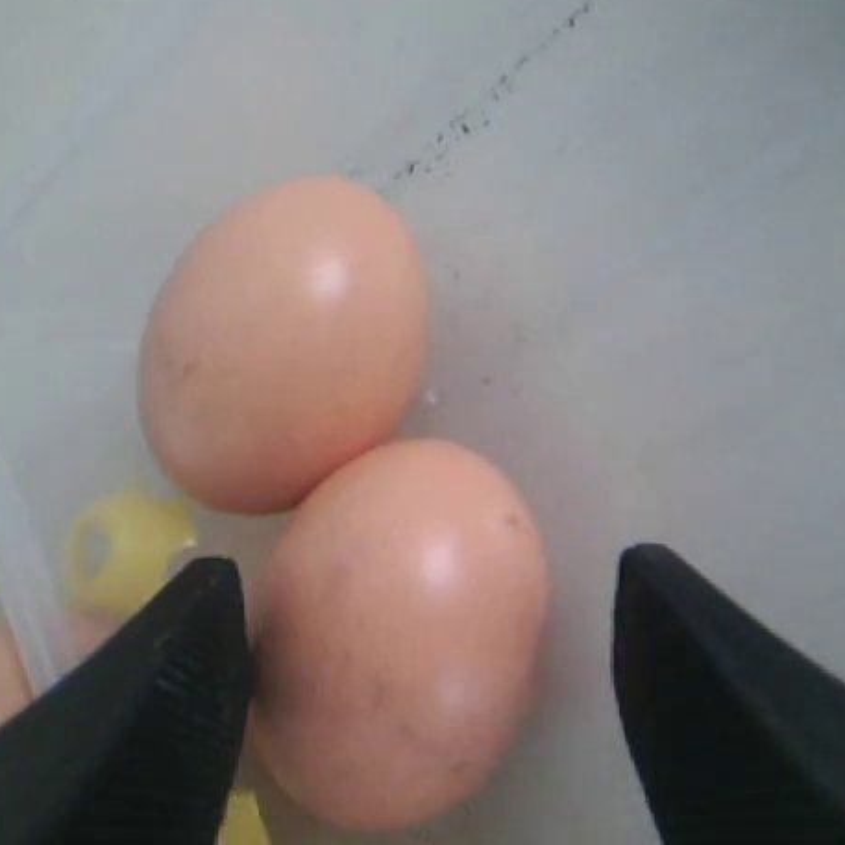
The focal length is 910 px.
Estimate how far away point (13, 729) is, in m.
0.078
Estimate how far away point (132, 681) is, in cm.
8.5
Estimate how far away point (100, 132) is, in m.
0.211
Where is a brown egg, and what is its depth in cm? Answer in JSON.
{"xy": [281, 350], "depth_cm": 12.6}
